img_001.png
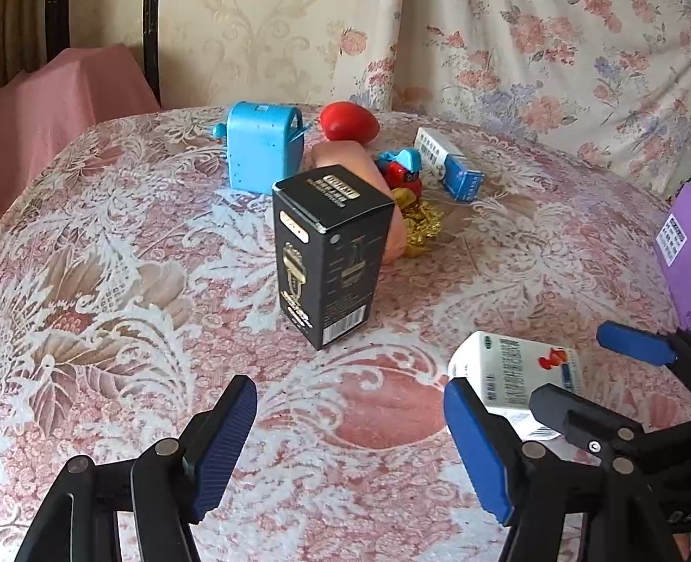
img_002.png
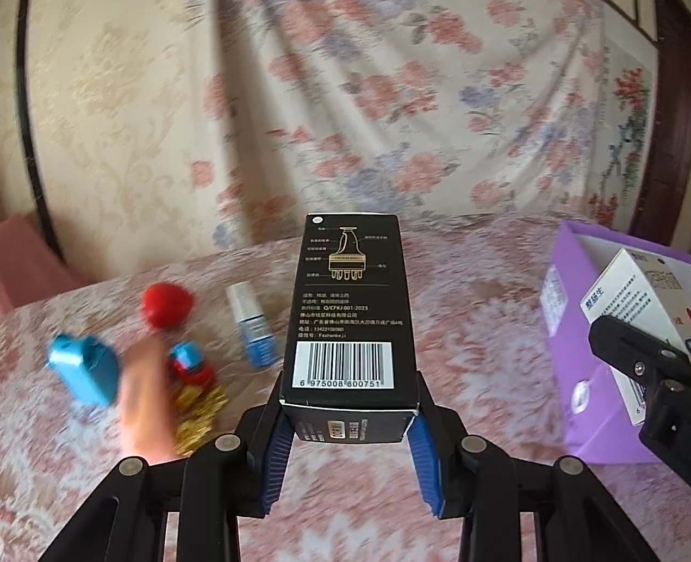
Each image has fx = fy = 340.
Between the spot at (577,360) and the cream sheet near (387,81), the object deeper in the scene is the cream sheet near (387,81).
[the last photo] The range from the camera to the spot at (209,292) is 429 mm.
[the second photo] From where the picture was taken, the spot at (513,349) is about 323 mm away.
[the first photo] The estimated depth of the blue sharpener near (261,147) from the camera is 241 mm.
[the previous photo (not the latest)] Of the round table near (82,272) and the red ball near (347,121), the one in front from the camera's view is the round table.
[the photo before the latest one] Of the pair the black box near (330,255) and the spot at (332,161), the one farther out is the spot at (332,161).
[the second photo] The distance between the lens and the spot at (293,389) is 86 mm.
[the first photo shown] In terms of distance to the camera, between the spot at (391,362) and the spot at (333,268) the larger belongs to the spot at (391,362).
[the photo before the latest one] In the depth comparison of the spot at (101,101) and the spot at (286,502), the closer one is the spot at (286,502).
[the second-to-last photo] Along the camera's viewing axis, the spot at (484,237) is 276 mm out.
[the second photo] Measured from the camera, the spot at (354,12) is 535 mm away.
